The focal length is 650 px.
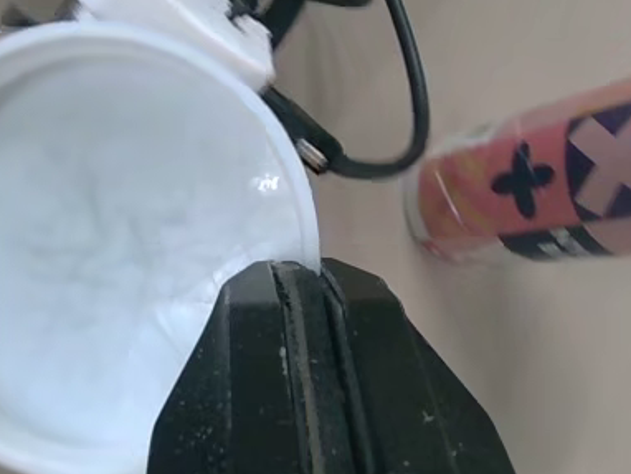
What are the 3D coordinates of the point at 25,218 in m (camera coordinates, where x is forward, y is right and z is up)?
(0.099, -0.047, 0.003)

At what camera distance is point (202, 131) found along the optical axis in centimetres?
10.5

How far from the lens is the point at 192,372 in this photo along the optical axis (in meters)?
0.067

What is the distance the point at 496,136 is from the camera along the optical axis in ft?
0.928

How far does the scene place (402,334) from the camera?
0.072m

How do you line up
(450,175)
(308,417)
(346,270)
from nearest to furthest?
(308,417)
(346,270)
(450,175)

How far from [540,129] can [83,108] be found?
0.208 m

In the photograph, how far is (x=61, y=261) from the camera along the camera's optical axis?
4.05 inches

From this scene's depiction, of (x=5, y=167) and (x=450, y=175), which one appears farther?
(x=450, y=175)

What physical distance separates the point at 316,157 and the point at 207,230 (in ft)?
0.310

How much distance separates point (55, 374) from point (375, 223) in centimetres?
21.9

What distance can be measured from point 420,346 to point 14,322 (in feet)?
0.213

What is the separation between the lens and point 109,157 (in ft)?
0.339

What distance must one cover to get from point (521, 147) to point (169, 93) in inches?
7.74

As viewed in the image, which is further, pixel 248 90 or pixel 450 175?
pixel 450 175

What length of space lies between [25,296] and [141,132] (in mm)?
33

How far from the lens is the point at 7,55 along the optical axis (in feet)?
0.286

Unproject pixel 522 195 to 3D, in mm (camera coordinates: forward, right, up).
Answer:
(265, 81, 17)

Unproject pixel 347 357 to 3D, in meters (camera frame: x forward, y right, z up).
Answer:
(0.068, 0.003, -0.013)

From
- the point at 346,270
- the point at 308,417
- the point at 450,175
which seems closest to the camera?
the point at 308,417

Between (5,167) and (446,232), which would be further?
(446,232)

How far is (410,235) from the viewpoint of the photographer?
0.316 m

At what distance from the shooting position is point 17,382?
0.096m
